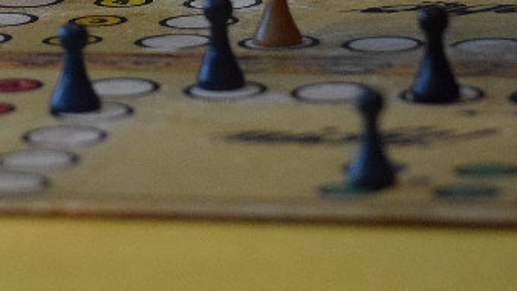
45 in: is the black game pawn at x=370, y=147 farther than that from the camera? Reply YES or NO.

NO.

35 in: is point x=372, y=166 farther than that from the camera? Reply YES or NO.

NO.

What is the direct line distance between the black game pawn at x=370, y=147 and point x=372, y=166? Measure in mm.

My estimate is 4 mm.

